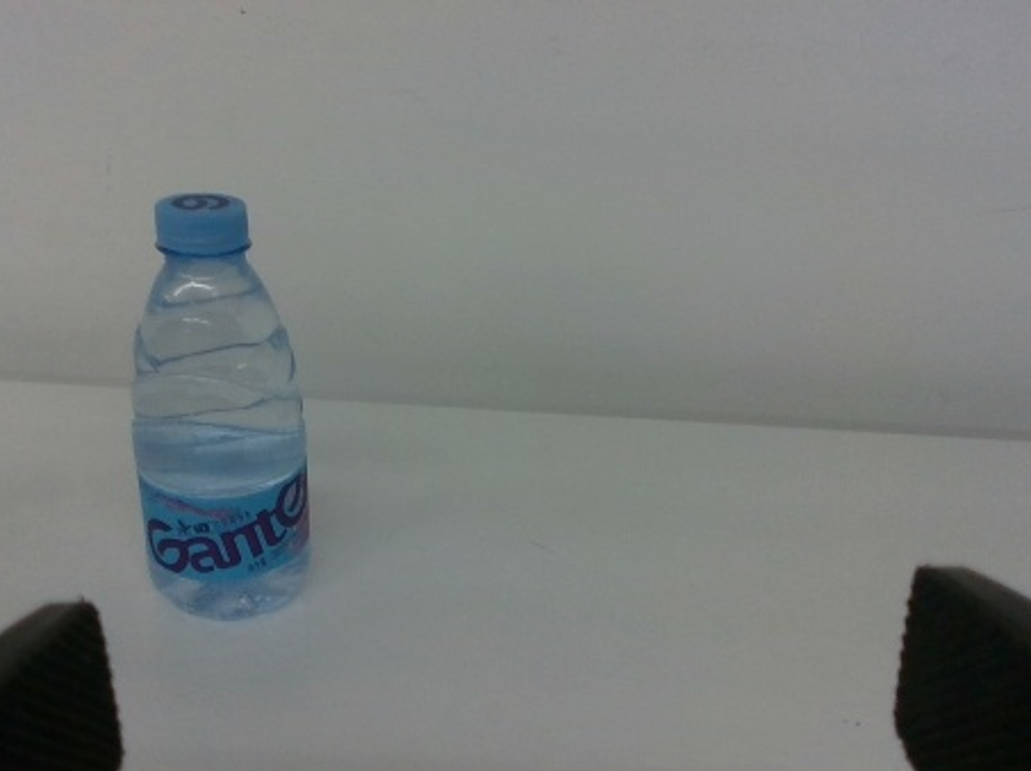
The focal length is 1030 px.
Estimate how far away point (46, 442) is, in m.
0.55
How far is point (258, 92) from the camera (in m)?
0.58
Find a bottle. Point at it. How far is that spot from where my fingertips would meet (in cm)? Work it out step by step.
Where the fingertips would meet: at (518, 692), depth ~ 11.9 cm
Bottle: at (215, 394), depth ~ 38.9 cm
Forward = object depth - fingertip depth = 38.9 - 11.9 = 27.0 cm
Right of the fingertips ~ -9.8 cm
Down from the fingertips ~ -4.0 cm
Straight-line distance = sqrt(forward**2 + right**2 + down**2) = sqrt(27.0**2 + (-9.8)**2 + (-4.0)**2) = 29.0 cm
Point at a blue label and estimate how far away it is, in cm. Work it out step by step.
Position in the image: (221, 537)
Opposite edges: (147, 532), (308, 523)
Apparent size = sqrt((308 - 147)**2 + (532 - 523)**2) = 161 px
Physical size ~ 6.5 cm
Distance = focal length * physical size / apparent size = 1030 * 6.5 / 161 = 41.6 cm
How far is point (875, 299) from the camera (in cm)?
62.2
